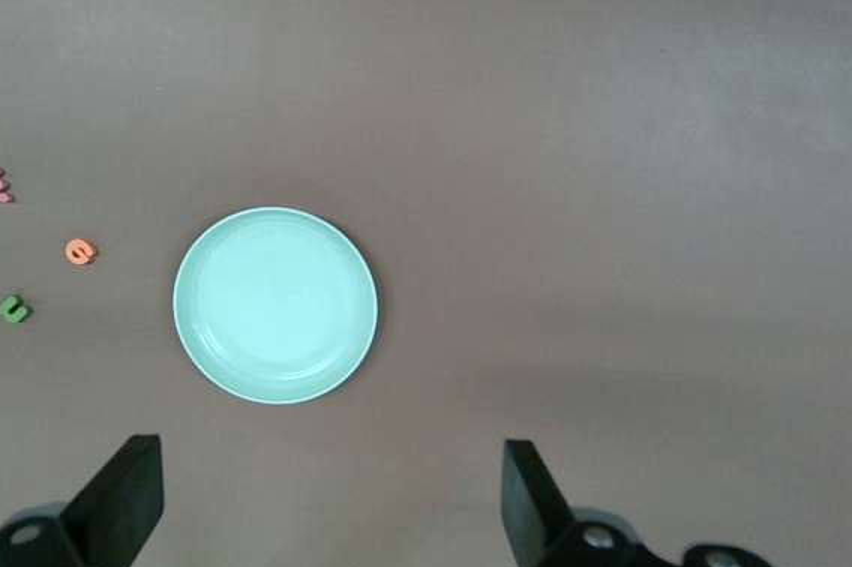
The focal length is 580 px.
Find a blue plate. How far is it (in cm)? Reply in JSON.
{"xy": [273, 299], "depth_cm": 58.3}
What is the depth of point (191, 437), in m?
0.616
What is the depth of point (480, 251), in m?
0.576
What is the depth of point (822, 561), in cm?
62.1
